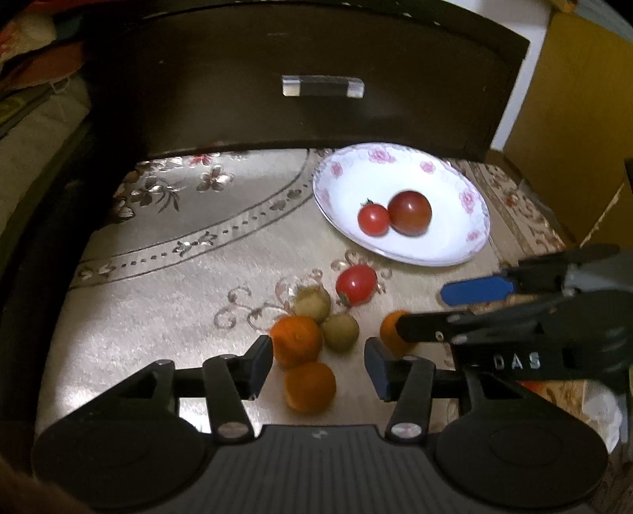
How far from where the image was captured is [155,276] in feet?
0.727

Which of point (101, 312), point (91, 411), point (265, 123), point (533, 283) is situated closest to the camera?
point (91, 411)

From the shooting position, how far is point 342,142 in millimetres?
344

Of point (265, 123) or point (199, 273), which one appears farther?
point (265, 123)

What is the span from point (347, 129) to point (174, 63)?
221mm

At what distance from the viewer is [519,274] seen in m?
0.155

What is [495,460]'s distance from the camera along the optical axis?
0.139 ft

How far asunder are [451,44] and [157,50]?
32.7cm

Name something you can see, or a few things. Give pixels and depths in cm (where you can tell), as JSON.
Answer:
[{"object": "small red tomato", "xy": [373, 218], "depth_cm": 24.7}, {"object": "white floral plate", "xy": [467, 186], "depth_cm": 28.4}, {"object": "metal handle", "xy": [323, 86], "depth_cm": 26.7}, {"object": "patterned cloth", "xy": [178, 253], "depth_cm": 23.9}, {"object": "yellow wooden cabinet", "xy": [574, 119]}, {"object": "larger dark red tomato", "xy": [410, 212], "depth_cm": 24.1}]

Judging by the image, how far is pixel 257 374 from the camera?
0.358 ft

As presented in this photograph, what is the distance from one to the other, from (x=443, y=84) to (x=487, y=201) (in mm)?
159

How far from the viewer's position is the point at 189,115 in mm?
282

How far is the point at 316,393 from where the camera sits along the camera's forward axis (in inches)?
6.21

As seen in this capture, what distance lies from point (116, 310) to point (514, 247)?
1.299 feet

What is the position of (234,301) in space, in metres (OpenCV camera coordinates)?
(-0.064, 0.020, 0.217)

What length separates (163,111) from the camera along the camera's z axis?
0.878ft

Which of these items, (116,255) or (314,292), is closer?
(314,292)

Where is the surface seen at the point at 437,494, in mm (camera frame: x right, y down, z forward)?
(21, 39, 38)
